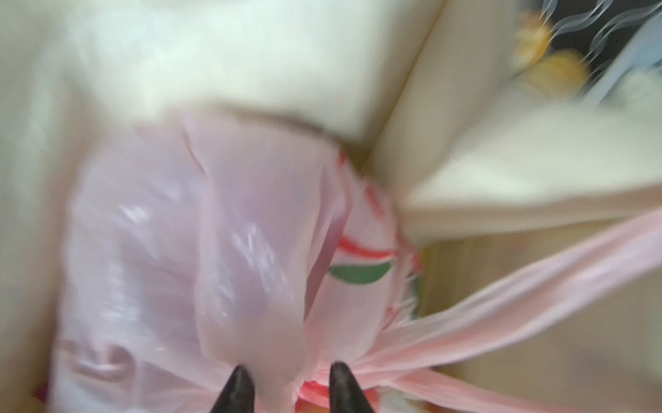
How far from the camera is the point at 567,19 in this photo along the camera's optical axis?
0.458 metres

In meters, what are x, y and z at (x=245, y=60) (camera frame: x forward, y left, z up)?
(0.125, 0.038, 0.059)

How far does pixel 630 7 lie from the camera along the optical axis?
16.48 inches

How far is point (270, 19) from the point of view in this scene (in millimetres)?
116

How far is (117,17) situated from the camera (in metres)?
0.096

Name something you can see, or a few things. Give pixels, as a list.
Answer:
- pink plastic carrier (161, 262)

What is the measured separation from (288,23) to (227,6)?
0.94 inches

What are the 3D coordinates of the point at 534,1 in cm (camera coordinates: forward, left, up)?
(46.3, -28.2, 27.1)

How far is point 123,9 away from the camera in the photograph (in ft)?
0.314

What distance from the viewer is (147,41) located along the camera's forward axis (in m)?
0.107

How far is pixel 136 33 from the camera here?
0.339 feet

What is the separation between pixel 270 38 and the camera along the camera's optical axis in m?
0.121
